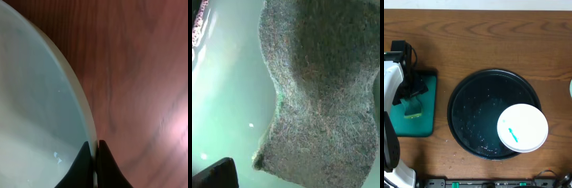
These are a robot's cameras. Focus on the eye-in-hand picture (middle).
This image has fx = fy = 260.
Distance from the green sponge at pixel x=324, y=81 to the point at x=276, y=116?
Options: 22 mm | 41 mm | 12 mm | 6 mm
41 mm
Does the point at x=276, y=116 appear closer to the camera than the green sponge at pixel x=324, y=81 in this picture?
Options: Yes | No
No
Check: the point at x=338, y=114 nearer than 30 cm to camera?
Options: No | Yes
Yes
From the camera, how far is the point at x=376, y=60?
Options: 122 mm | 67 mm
122 mm
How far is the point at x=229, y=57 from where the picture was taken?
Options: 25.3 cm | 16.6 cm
16.6 cm
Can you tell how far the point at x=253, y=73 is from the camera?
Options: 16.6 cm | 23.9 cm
16.6 cm
